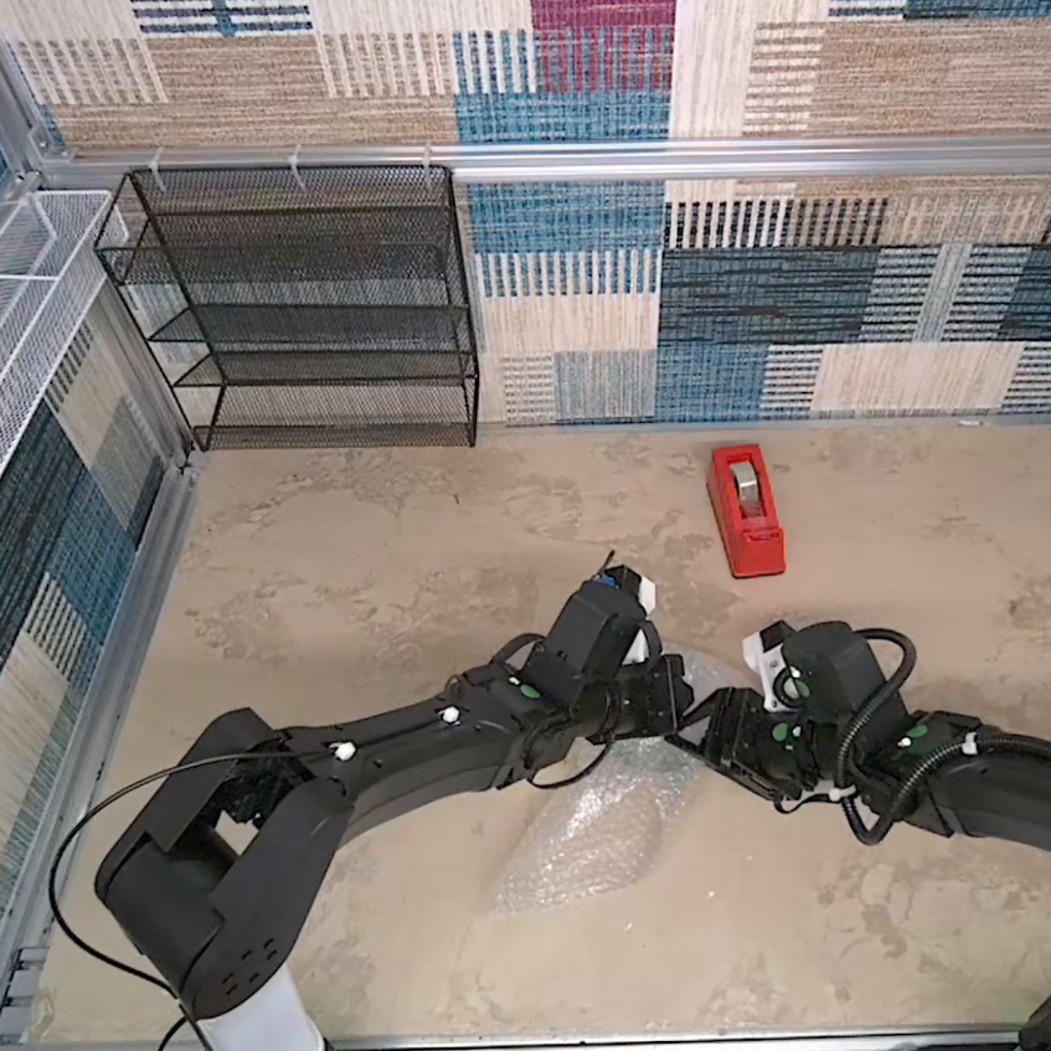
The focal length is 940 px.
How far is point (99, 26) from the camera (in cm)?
85.5
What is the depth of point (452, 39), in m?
0.875
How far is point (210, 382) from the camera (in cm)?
117.6
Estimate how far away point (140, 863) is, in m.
0.479
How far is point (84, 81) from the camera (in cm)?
89.6
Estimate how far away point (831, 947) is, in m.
0.833
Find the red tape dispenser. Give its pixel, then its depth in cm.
(737, 479), 107.9 cm
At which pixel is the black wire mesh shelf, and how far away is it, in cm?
(295, 308), 112.1 cm
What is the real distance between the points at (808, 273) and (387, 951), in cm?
84.2
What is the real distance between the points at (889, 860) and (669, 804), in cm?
21.8
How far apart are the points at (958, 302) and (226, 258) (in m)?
0.859
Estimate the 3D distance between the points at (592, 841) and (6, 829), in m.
0.565
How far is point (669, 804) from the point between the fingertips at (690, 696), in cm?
10.1
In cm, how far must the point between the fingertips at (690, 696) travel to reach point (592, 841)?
16.5
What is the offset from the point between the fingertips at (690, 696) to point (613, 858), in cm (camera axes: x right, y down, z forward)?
-7.3, 14.8, -1.3
